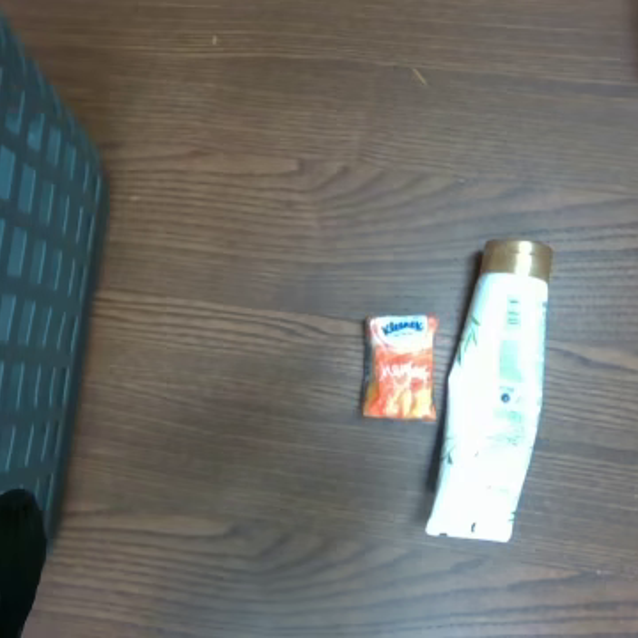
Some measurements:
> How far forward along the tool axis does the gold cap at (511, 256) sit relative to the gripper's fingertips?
318 millimeters
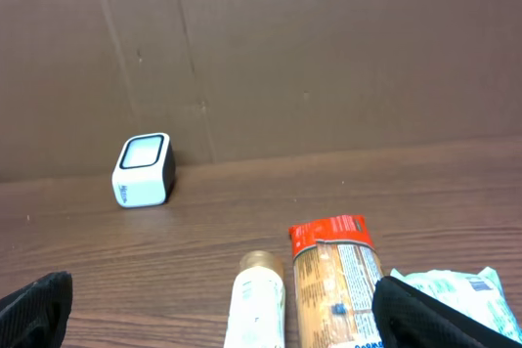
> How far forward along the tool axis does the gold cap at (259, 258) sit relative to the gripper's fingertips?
172 millimeters
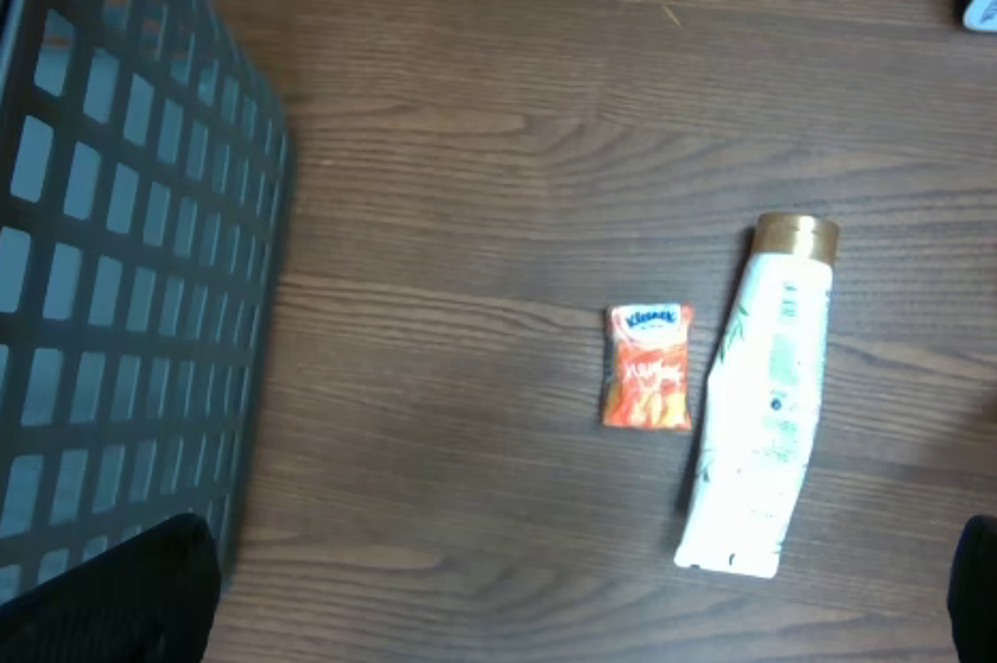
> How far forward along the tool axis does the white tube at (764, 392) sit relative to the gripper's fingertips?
265 millimeters
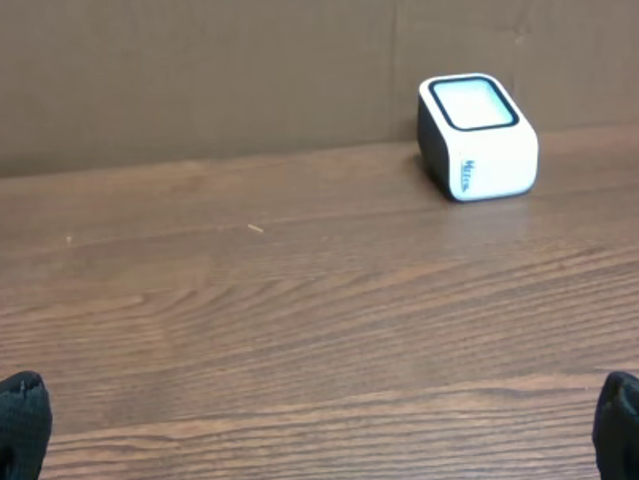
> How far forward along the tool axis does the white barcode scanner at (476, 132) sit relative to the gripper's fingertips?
395 millimeters
